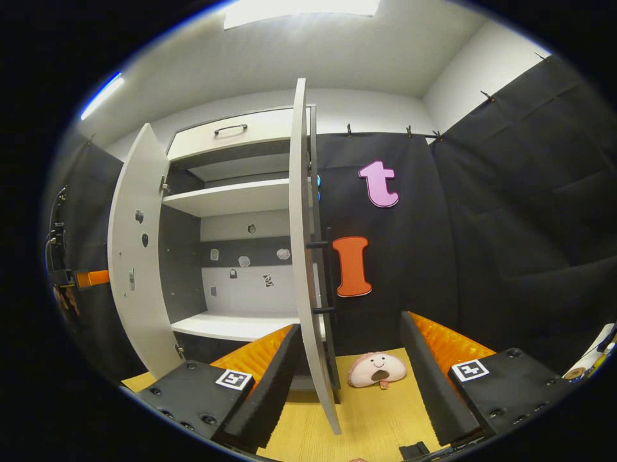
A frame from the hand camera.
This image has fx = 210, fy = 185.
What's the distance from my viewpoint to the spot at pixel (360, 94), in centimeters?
197.6
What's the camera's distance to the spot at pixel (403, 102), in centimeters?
189.9
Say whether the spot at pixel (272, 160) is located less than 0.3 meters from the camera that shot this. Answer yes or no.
no
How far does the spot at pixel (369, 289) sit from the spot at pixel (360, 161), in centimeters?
79.9
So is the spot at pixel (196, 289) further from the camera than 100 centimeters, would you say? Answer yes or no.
no
